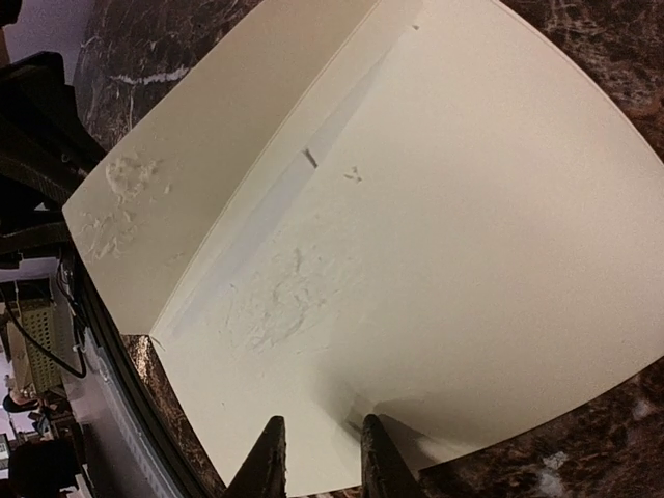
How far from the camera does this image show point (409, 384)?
88mm

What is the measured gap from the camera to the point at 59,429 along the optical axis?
7.498ft

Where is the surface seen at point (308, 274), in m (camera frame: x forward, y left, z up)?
(0.108, 0.004, -0.008)

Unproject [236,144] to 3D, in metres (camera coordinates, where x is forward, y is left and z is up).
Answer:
(0.112, 0.029, 0.035)

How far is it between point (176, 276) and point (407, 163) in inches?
4.63

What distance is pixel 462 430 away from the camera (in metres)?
0.08

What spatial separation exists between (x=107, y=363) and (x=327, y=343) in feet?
0.95

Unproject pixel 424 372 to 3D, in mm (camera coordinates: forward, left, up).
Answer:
(85, -26, -32)

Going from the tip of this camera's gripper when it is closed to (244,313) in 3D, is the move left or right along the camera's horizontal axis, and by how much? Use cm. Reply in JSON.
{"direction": "left", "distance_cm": 3.0}

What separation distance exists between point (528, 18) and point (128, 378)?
32.6 centimetres

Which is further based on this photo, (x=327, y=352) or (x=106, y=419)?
(x=106, y=419)

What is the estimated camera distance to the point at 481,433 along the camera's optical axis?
0.07 m

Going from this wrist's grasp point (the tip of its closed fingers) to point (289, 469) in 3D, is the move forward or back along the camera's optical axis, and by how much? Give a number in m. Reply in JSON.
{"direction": "forward", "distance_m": 0.029}

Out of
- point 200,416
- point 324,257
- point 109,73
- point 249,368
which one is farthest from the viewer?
point 109,73

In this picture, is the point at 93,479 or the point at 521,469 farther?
the point at 93,479

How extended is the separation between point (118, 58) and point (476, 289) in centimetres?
31.9

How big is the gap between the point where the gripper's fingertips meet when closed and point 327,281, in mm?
44

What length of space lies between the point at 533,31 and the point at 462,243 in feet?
0.17

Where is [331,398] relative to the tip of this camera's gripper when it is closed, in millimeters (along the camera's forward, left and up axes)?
(12, -3, 5)

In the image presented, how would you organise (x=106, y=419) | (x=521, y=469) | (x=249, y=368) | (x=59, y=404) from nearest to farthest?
(x=521, y=469) → (x=249, y=368) → (x=106, y=419) → (x=59, y=404)

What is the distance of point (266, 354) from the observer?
0.12m

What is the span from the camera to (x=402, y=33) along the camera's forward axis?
8.2 cm

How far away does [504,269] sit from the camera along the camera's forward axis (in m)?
0.07

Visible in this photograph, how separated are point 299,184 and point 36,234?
10.7 cm

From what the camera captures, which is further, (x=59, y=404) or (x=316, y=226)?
(x=59, y=404)

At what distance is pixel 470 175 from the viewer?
0.245 feet

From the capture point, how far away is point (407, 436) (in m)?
0.09
